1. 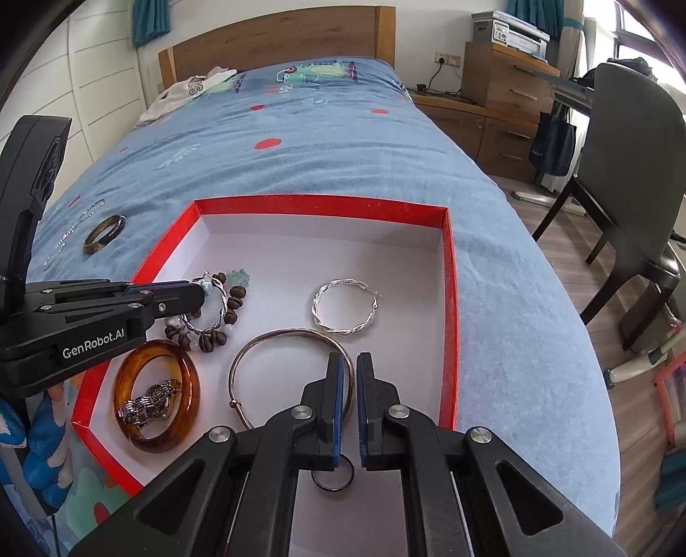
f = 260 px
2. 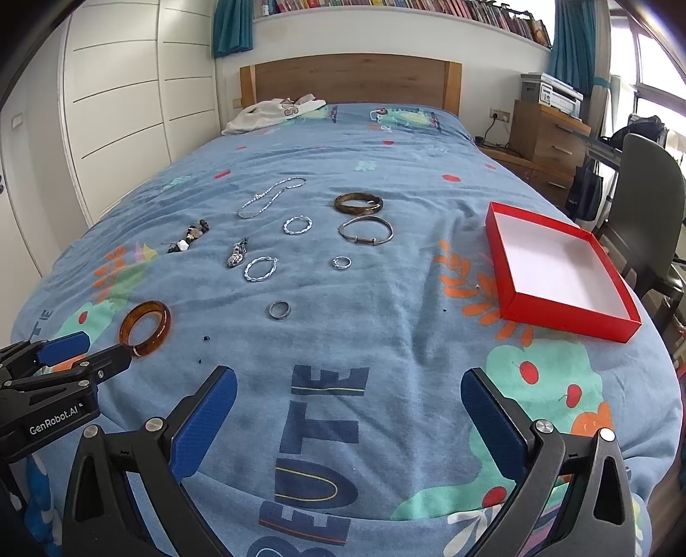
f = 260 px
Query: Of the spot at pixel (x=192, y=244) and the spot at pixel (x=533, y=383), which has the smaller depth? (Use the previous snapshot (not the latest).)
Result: spot at pixel (x=533, y=383)
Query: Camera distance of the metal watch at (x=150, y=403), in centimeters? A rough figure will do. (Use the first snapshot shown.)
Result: 12
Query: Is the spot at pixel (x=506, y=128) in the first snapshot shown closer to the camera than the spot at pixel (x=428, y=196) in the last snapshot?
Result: no
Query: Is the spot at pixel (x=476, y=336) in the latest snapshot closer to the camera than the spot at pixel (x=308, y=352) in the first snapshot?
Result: no
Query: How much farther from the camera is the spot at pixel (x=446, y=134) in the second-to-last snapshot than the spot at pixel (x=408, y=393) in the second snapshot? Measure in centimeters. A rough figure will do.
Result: 102
